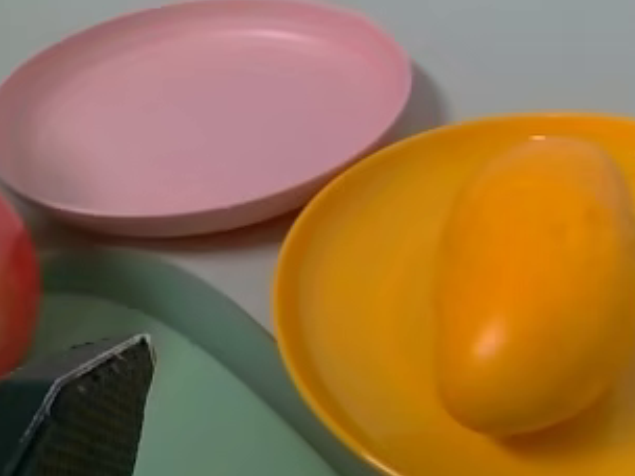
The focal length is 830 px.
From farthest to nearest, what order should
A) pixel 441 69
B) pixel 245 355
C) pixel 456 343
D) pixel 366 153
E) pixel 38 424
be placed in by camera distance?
pixel 441 69 → pixel 366 153 → pixel 245 355 → pixel 456 343 → pixel 38 424

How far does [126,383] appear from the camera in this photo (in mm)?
93

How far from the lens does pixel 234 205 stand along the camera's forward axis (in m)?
0.315

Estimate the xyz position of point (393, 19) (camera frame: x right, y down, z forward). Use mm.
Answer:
(43, -122, 475)

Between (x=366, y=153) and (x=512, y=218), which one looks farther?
(x=366, y=153)

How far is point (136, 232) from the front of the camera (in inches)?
12.72

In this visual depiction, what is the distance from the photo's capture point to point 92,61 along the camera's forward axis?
45.0cm

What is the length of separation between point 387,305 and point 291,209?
0.225ft

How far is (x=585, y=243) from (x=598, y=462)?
62 mm

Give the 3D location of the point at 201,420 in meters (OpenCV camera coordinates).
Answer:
(-0.035, 0.056, 0.250)

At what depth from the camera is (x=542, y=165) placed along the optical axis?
25.1 centimetres

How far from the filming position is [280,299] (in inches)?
10.48

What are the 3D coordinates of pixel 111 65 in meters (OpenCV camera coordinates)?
(-0.109, -0.091, 0.452)

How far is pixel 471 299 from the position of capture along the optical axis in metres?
0.222

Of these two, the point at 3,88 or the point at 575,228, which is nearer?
the point at 575,228

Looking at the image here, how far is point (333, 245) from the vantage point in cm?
29.9

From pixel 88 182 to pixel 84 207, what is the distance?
0.071 feet

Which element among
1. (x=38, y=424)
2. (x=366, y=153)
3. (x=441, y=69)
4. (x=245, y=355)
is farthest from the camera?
(x=441, y=69)

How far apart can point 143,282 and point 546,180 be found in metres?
0.150

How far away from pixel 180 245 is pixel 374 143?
89 millimetres

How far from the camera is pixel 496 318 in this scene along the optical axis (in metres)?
0.215

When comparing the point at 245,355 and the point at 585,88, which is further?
the point at 585,88
